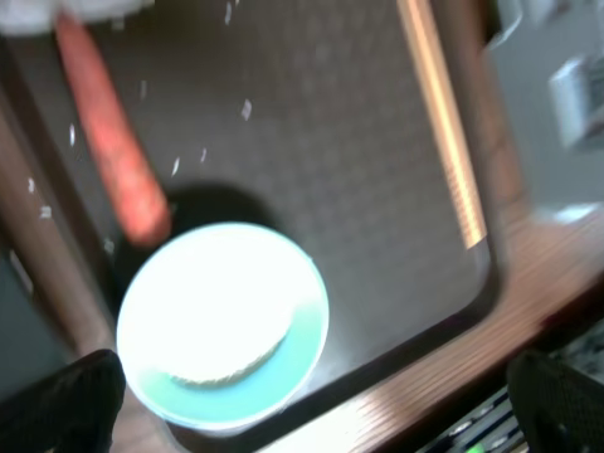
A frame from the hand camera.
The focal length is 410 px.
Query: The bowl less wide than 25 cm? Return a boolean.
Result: true
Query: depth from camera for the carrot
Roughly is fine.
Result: 23 cm
